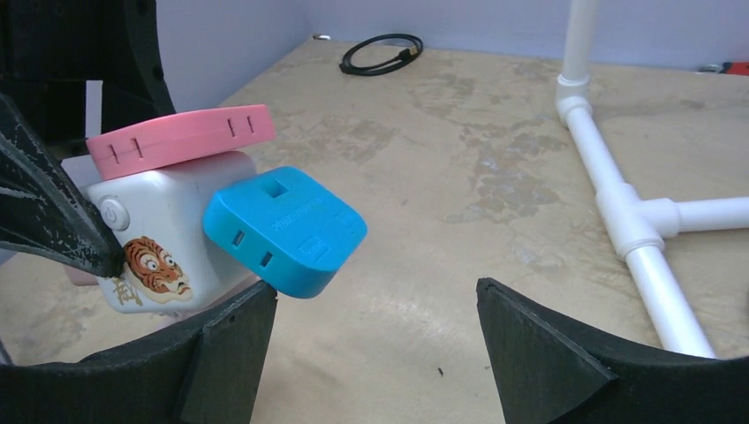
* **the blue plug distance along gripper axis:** 0.9 centimeters
